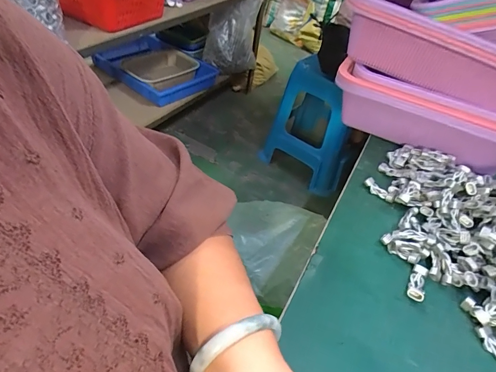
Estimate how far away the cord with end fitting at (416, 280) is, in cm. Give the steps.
Edge pixels: (419, 264), (414, 300)
Real size ≈ 3.9 cm
Apparent size = √((419 - 414)² + (300 - 264)²) = 36 px
Focal length ≈ 340 px
Depth = focal length · real size / apparent size = 340 · 3.9 / 36 = 36.8 cm
